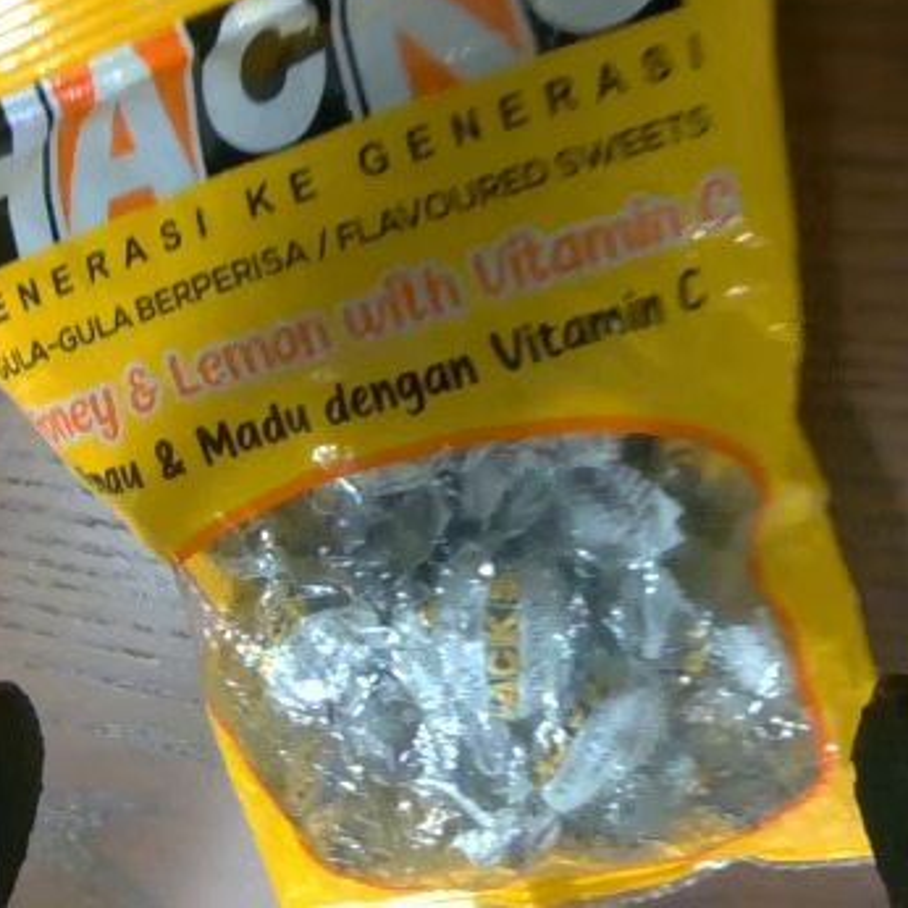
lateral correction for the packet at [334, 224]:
Left.
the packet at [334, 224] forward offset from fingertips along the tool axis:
2 centimeters.
